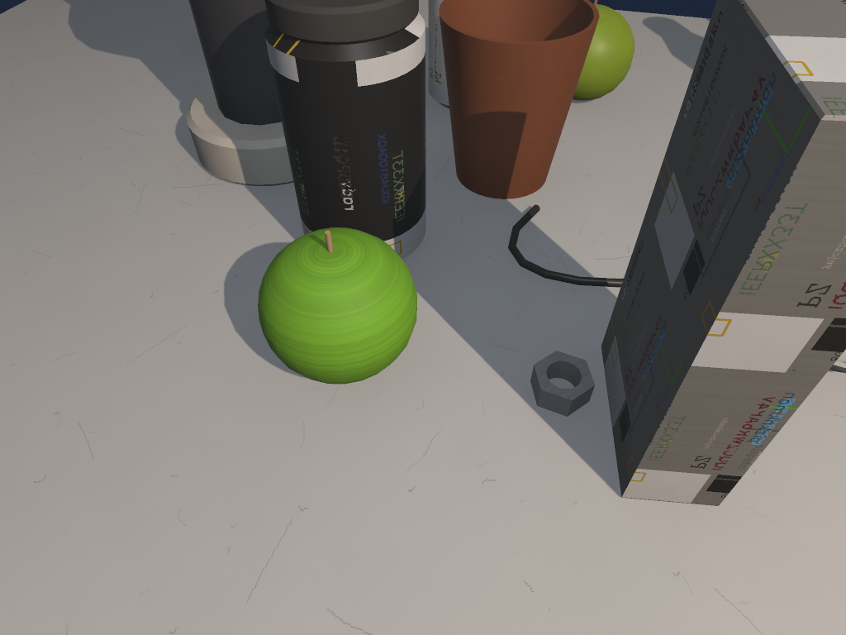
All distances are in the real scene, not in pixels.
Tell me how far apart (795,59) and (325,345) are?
7.27 inches

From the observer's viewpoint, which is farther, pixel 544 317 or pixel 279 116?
pixel 279 116

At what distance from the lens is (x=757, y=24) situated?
0.158 m

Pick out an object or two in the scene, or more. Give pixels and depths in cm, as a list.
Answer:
- nut [564, 371]: 29.2 cm

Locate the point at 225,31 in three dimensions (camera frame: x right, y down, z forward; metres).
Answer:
(-0.117, -0.170, 0.353)

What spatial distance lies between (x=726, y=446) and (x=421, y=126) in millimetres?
202

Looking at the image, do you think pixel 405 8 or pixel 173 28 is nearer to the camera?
pixel 405 8

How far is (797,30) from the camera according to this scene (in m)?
0.154

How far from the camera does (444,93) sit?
1.527 ft

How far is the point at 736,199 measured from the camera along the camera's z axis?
16.2 cm

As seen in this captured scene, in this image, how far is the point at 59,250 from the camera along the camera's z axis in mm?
365

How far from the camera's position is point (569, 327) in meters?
0.320

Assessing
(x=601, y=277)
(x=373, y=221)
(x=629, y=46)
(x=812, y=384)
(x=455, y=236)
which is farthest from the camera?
(x=629, y=46)

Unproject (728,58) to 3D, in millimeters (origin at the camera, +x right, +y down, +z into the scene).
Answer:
(89, -76, 174)

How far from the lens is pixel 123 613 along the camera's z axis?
224 millimetres

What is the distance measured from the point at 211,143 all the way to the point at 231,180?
0.027 meters

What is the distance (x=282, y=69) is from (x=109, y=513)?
0.207 metres

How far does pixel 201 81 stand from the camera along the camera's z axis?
514mm
